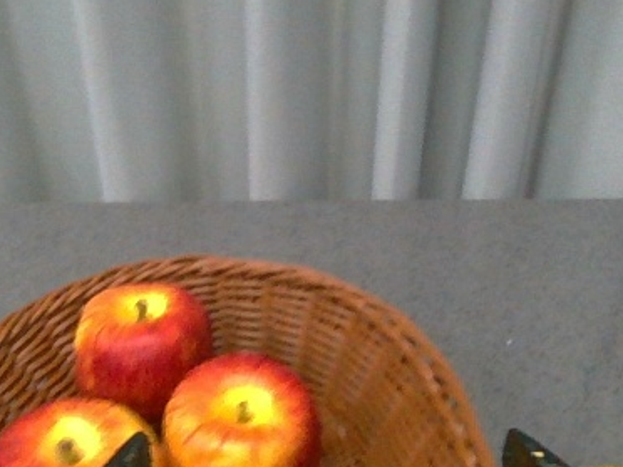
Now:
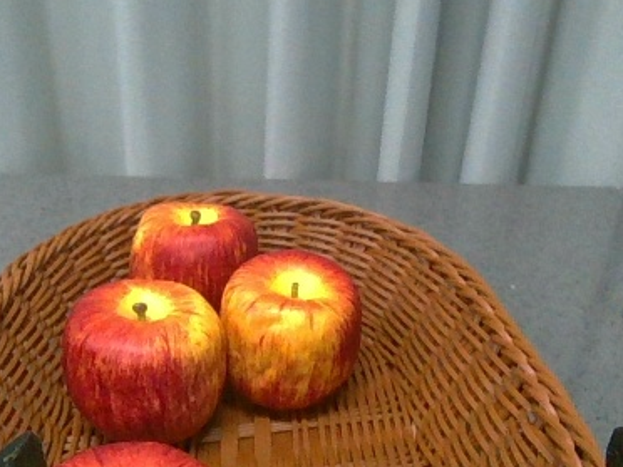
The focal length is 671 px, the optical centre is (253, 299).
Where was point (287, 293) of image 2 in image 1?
[233, 417]
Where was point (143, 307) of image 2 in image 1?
[69, 445]
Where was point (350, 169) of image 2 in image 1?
[344, 185]
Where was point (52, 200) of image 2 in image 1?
[24, 236]
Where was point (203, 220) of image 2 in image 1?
[150, 311]
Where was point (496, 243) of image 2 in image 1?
[495, 280]
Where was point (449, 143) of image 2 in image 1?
[450, 154]
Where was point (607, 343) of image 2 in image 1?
[608, 418]
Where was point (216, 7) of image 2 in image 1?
[191, 18]
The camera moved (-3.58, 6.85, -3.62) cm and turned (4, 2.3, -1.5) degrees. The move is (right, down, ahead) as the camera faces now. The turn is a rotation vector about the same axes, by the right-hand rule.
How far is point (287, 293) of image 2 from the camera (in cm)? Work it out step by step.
Same point in image 1: (233, 417)
Lens distortion: small
With the camera's turn undone = (233, 417) rotated by (-4, -2.3, 1.5) degrees = (202, 465)
Shift in y = 465 - 293 = 172 px
Pixels from centre = 465 - 299 = 166 px
Depth = (focal length · move down - pixels from centre · move ahead) / shift = (671 · 6.85 - 166 · (-3.62)) / 172 = (4596.35 - (-600.92)) / 172 = 5197.27 / 172 = 30.2 cm
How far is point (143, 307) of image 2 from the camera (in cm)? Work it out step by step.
Same point in image 1: (69, 445)
Lens distortion: small
With the camera's turn undone = (69, 445) rotated by (-4, -2.3, 1.5) degrees = (32, 492)
Shift in y = 492 - 307 = 185 px
Pixels from centre = 492 - 299 = 193 px
Depth = (focal length · move down - pixels from centre · move ahead) / shift = (671 · 6.85 - 193 · (-3.62)) / 185 = (4596.35 - (-698.66)) / 185 = 5295.01 / 185 = 28.6 cm
